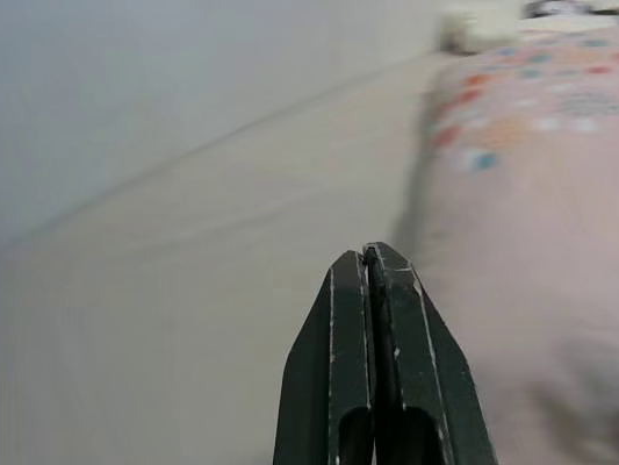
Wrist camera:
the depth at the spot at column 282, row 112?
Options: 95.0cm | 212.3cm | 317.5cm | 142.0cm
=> 95.0cm
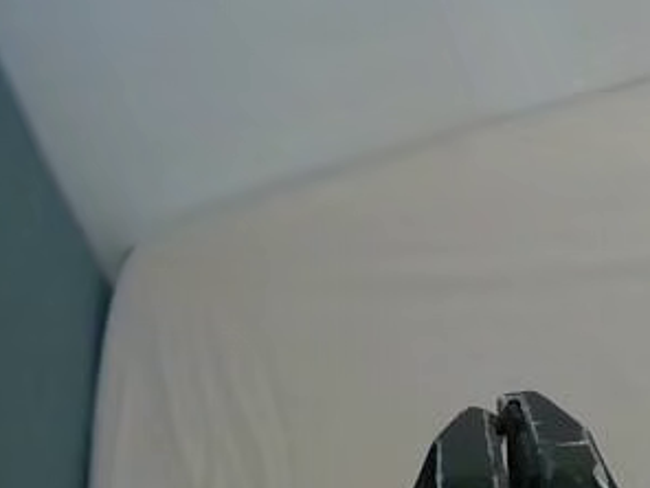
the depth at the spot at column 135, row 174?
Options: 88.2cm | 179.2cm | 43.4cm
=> 88.2cm
